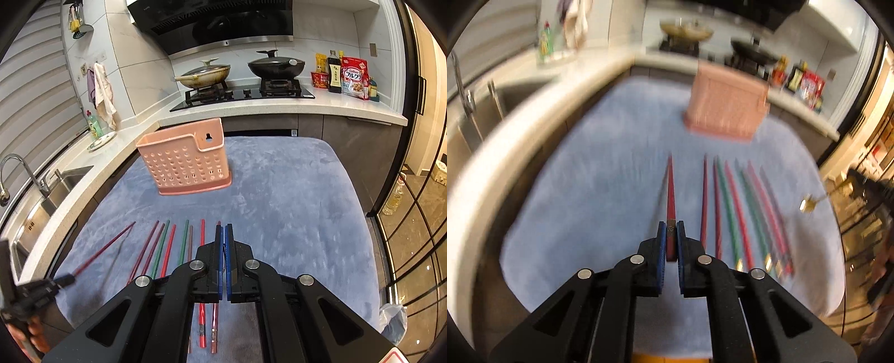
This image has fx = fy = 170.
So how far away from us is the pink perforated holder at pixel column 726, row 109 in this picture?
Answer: approx. 0.335 meters
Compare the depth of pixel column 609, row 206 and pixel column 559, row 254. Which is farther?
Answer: pixel column 609, row 206
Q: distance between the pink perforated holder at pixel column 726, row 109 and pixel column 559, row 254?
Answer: approx. 0.398 meters
